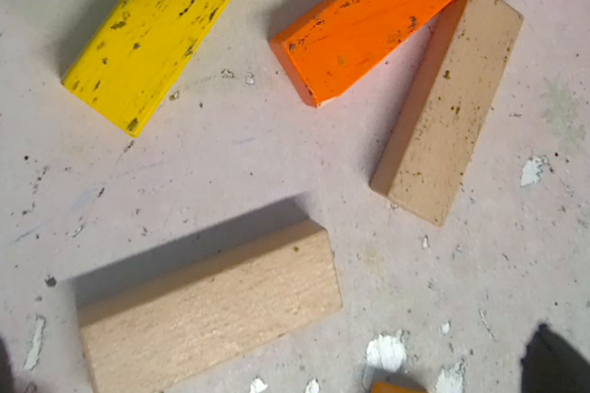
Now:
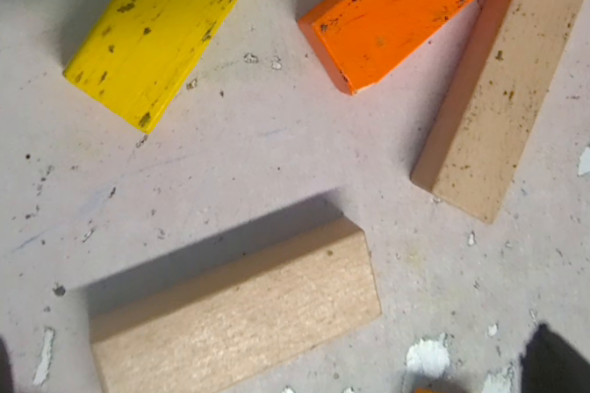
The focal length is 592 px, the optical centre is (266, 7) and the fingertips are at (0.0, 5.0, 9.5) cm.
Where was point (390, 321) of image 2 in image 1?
[351, 317]
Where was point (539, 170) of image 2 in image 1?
[486, 180]
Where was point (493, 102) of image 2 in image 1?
[442, 116]
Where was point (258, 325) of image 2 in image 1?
[231, 315]
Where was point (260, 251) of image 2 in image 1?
[233, 248]
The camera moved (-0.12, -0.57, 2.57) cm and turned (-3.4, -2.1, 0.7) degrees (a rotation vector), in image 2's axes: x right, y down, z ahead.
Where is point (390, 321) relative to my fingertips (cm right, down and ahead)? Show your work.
Same point in image 1: (351, 317)
Lens distortion: small
Corrected for the turn = (351, 317) rotated by (3.4, 2.1, -0.7) degrees = (374, 274)
Shift in y = 274 - 321 = -47 px
Pixels from centre = 274 - 7 = 267 px
Depth = (focal length × move down - pixels from centre × move ahead) / shift = (592 × (-0.57) - 267 × 2.57) / (-47) = (-337.44 - 686.19) / (-47) = -1023.63 / (-47) = 21.8 cm
Right of the camera ≈ 4.5 cm
Down from the camera ≈ 10.7 cm
From the fingertips = (right, down, depth) - fingertips = (4.5, 10.7, 21.8) - (0.0, 5.0, 9.5) = (4.5, 5.7, 12.3) cm
Would closing now pinch that exact spot? no
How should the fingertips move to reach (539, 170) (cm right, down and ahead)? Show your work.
Same point in image 1: (486, 180)
Lens distortion: small
Corrected for the turn = (486, 180) rotated by (3.4, 2.1, -0.7) degrees = (509, 142)
Shift in x = 509 - 539 = -30 px
Pixels from centre = 509 - 266 = 243 px
Depth = (focal length × move right - pixels from centre × move ahead) / shift = (592 × (-0.12) - 243 × 2.57) / (-30) = (-71.04 - 624.51) / (-30) = -695.55 / (-30) = 23.2 cm
Right of the camera ≈ 10.7 cm
Down from the camera ≈ 6.0 cm
From the fingertips = (right, down, depth) - fingertips = (10.7, 6.0, 23.2) - (0.0, 5.0, 9.5) = (10.7, 1.0, 13.7) cm
Would closing now pinch that exact spot? no
